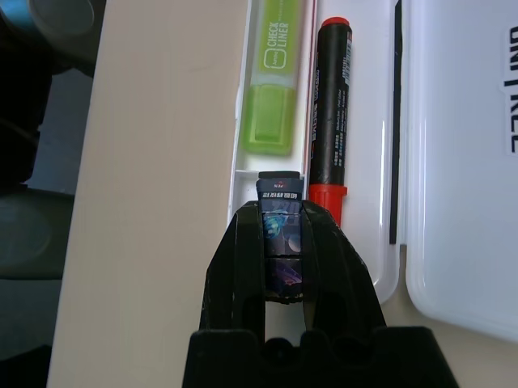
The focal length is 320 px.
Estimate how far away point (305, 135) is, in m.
0.175
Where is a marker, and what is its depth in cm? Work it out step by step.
Location: (328, 190)
Endpoints: (313, 120), (347, 121)
Apparent size = √((347 - 313)² + (121 - 120)²) = 34 px
Real size ≈ 1.8 cm
Depth = focal length · real size / apparent size = 320 · 1.8 / 34 = 16.9 cm
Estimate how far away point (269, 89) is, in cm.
17.3
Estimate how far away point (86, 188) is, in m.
0.183
